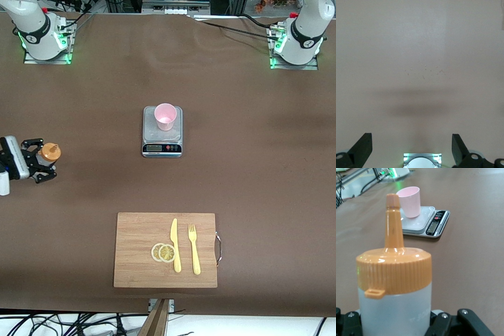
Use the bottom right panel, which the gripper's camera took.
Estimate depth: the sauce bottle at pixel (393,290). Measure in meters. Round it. Around 0.08 m.
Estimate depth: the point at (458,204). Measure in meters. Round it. Around 0.55 m.
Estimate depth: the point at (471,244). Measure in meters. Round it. Around 0.39 m.
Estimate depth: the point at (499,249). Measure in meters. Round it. Around 0.36 m.
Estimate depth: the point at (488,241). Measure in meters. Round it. Around 0.39 m.
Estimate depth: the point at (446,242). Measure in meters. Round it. Around 0.41 m.
